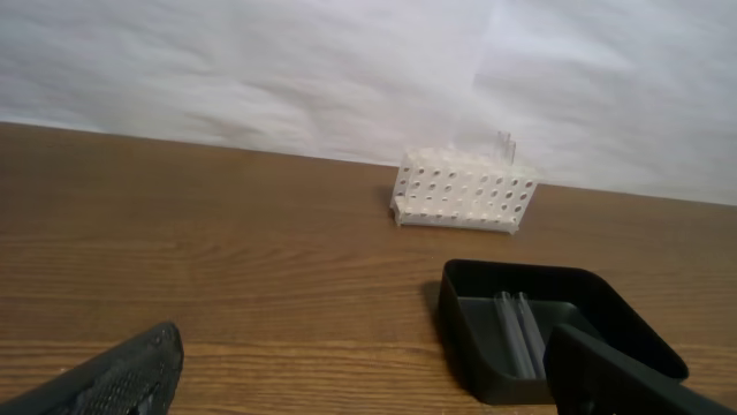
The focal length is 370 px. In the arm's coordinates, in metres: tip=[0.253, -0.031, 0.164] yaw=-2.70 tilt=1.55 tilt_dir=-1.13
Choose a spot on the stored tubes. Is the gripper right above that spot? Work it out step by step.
Stored tubes: pixel (514, 331)
Going straight down, the gripper lands: below the image
Gap right in the image ≈ 0.170 m
Gap up in the image ≈ 0.203 m
Image right, in the arm's axes = (cos(yaw), sin(yaw)) = (cos(-2.70), sin(-2.70)) = (-0.904, -0.427)
Image up, in the arm's axes = (-sin(yaw), cos(yaw)) = (0.427, -0.904)
Move = gap right * image right + gap up * image up = 0.170 * (-0.904, -0.427) + 0.203 * (0.427, -0.904) = (-0.067, -0.256) m
Target = tip + move = (0.253, -0.031) + (-0.067, -0.256) = (0.186, -0.287) m
Length of the move = sqrt((-0.067)^2 + (-0.256)^2) = 0.265 m
Lined up (within 0.02 m)? 0.265 >= 0.02, so no
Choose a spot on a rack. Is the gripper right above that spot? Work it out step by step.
Rack: pixel (463, 193)
Going straight down, the gripper lands: below the image
Gap right in the image ≈ 0.136 m
Gap up in the image ≈ 0.390 m
Image right, in the arm's axes = (cos(yaw), sin(yaw)) = (cos(-2.70), sin(-2.70)) = (-0.904, -0.427)
Image up, in the arm's axes = (-sin(yaw), cos(yaw)) = (0.427, -0.904)
Move = gap right * image right + gap up * image up = 0.136 * (-0.904, -0.427) + 0.390 * (0.427, -0.904) = (0.044, -0.411) m
Target = tip + move = (0.253, -0.031) + (0.044, -0.411) = (0.297, -0.442) m
Length of the move = sqrt(0.044^2 + (-0.411)^2) = 0.413 m
Lined up (within 0.02 m)? 0.413 >= 0.02, so no
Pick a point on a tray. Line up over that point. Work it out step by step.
Tray: pixel (462, 323)
Going straight down, the gripper lands: below the image
Gap right in the image ≈ 0.104 m
Gap up in the image ≈ 0.173 m
Image right, in the arm's axes = (cos(yaw), sin(yaw)) = (cos(-2.70), sin(-2.70)) = (-0.904, -0.427)
Image up, in the arm's axes = (-sin(yaw), cos(yaw)) = (0.427, -0.904)
Move = gap right * image right + gap up * image up = 0.104 * (-0.904, -0.427) + 0.173 * (0.427, -0.904) = (-0.020, -0.201) m
Target = tip + move = (0.253, -0.031) + (-0.020, -0.201) = (0.233, -0.232) m
Length of the move = sqrt((-0.020)^2 + (-0.201)^2) = 0.202 m
Lined up already (within 0.02 m)? 0.202 >= 0.02, so no
